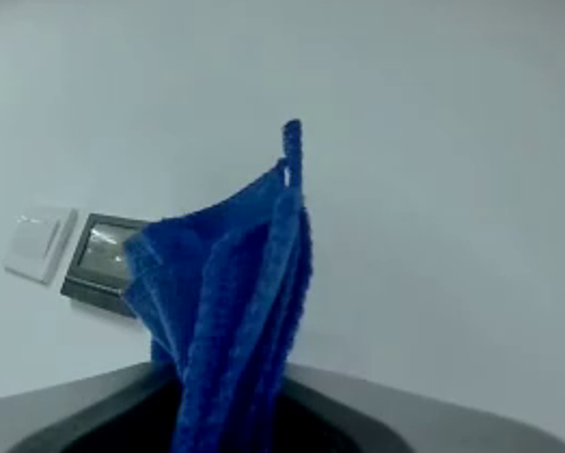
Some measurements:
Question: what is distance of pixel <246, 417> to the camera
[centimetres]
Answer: 8.1

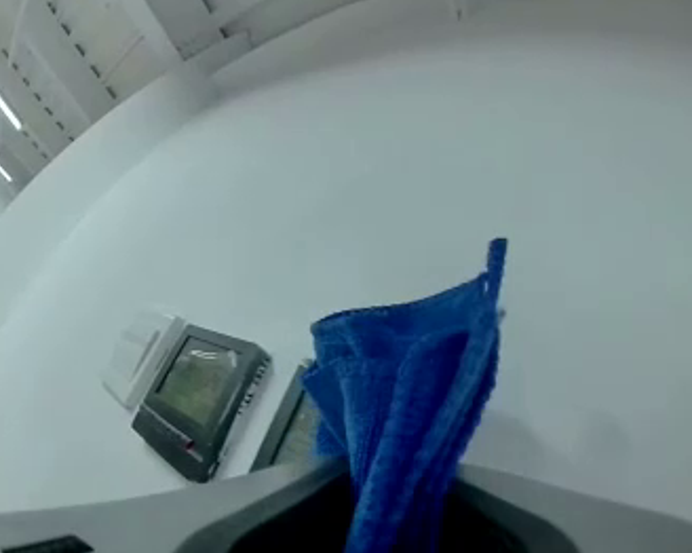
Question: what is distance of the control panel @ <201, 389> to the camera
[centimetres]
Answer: 18.5

